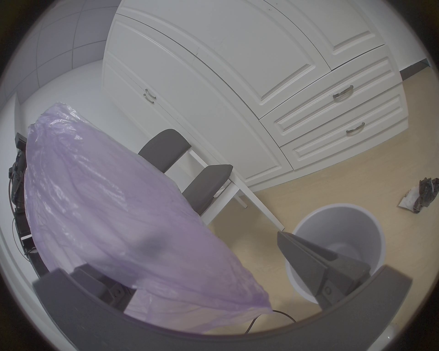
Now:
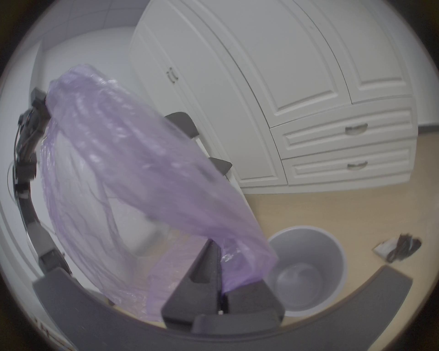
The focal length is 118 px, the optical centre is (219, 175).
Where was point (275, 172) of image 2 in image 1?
[277, 161]
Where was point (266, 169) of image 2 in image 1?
[268, 161]
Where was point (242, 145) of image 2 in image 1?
[237, 144]
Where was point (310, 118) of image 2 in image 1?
[295, 97]
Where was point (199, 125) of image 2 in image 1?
[189, 137]
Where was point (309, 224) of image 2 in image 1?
[327, 202]
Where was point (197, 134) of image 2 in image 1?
[189, 146]
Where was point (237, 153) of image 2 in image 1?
[234, 153]
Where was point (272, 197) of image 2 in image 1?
[282, 187]
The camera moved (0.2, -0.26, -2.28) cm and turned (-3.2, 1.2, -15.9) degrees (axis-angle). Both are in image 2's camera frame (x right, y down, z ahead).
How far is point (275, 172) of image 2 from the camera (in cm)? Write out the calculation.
In image 1: (277, 161)
Lens distortion: small
Corrected for the turn = (277, 161) rotated by (3.2, -1.2, 15.9) degrees = (277, 171)
Shift in x = 277 − 275 = 2 px, too small to triangulate
Depth ≈ 68.1 cm
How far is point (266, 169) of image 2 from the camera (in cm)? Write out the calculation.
In image 1: (268, 161)
Lens distortion: small
Corrected for the turn = (268, 161) rotated by (3.2, -1.2, 15.9) degrees = (268, 168)
Shift in x = 268 − 266 = 2 px, too small to triangulate
Depth ≈ 70.3 cm
